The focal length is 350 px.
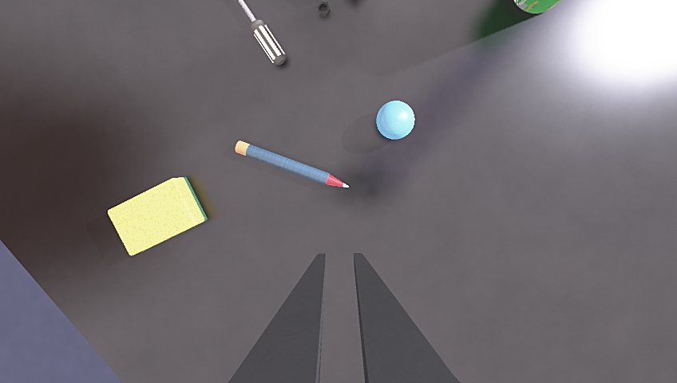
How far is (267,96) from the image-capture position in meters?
0.399

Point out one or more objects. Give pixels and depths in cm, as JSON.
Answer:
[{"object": "marker", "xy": [287, 164], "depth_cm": 39.0}, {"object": "sponge", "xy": [157, 215], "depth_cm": 38.7}, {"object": "ball", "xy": [395, 120], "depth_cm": 35.3}, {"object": "nut", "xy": [322, 5], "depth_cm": 38.3}, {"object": "screwdriver", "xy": [265, 37], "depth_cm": 37.8}]

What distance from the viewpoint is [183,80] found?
1.323 feet

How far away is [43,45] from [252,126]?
26.3cm

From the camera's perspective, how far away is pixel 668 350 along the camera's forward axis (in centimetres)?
39.5

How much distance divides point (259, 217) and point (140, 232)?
0.129m

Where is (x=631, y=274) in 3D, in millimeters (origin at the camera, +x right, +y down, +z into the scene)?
(325, 92, 391)

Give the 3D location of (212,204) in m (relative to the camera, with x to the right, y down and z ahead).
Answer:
(-0.147, 0.015, 0.414)

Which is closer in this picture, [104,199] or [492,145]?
[492,145]

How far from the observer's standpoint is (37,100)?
416 mm

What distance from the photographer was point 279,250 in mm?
413

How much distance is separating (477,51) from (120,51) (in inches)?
15.77

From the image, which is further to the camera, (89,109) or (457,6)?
(89,109)

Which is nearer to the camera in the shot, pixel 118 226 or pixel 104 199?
pixel 118 226

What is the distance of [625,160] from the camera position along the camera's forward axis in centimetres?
38.1

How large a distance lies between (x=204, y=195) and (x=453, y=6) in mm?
348

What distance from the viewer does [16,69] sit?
41.4 cm

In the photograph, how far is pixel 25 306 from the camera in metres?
1.311
